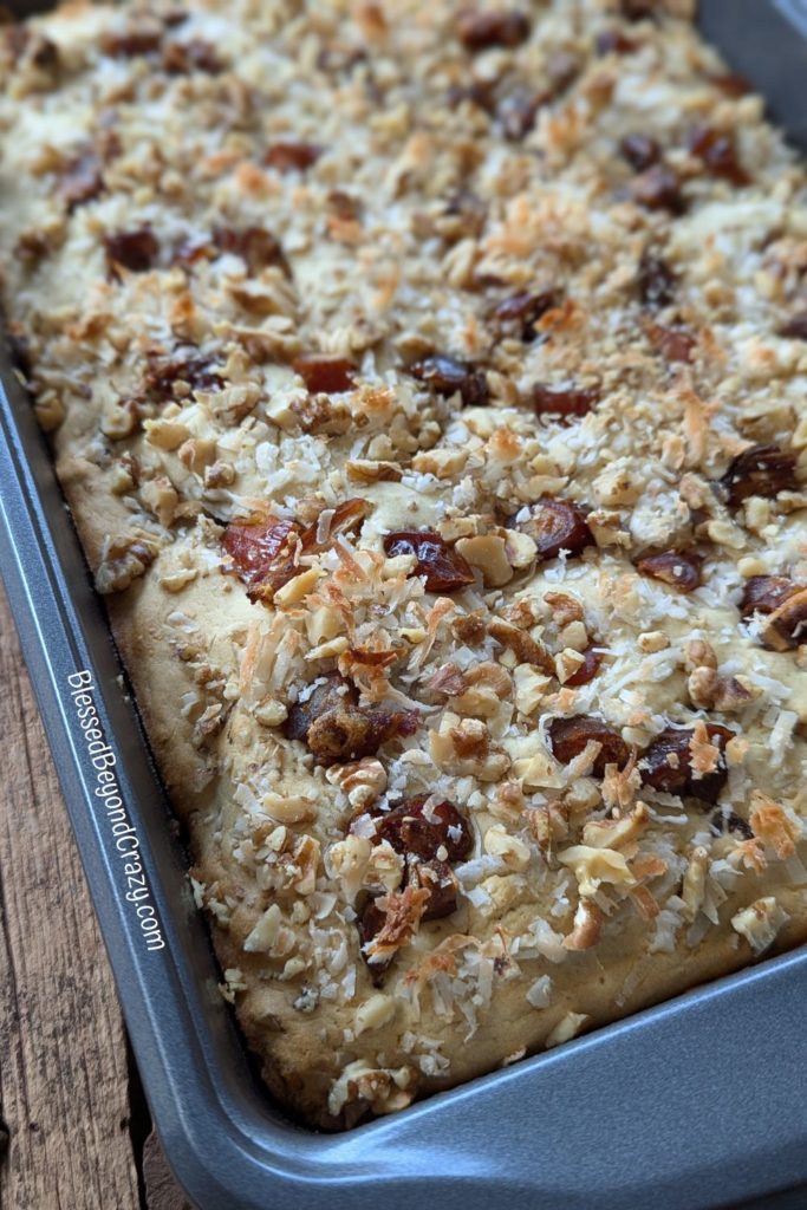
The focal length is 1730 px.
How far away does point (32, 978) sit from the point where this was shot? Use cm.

32.1

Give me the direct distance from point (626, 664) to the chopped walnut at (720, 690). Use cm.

1.8

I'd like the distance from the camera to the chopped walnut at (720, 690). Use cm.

31.6

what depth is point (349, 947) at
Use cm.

29.9

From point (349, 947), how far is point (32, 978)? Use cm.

6.4

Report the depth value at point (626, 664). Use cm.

31.8

